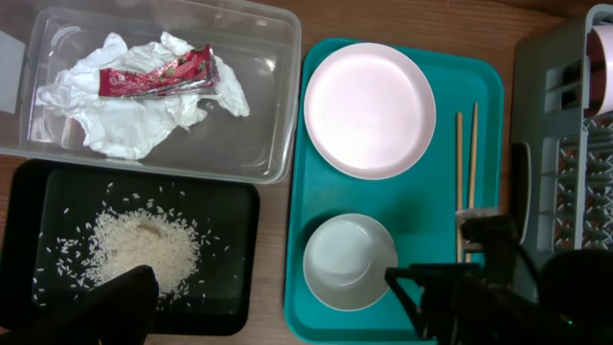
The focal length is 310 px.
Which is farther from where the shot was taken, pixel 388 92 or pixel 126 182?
pixel 388 92

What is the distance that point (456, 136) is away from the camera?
1.522 feet

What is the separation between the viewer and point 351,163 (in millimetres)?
434

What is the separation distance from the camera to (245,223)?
41.2 centimetres

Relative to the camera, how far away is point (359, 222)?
0.430 metres

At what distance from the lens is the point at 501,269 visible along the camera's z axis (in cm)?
26.3

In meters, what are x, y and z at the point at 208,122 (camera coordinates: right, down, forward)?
(-0.131, -0.067, 0.406)

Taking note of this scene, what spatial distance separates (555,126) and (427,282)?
29.8cm

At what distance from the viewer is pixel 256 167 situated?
41.8cm

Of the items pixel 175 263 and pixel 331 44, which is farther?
pixel 331 44

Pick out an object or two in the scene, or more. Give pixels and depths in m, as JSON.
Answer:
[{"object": "red wrapper", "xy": [157, 74], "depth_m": 0.359}]

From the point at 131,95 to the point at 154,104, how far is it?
0.029 meters

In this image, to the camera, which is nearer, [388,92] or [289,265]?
[289,265]

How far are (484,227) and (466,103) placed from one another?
0.261m

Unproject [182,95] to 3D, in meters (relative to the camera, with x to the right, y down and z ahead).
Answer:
(-0.149, -0.093, 0.368)

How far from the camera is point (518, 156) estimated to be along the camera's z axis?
471mm

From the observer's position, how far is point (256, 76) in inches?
16.46

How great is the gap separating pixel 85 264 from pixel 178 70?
0.263 meters
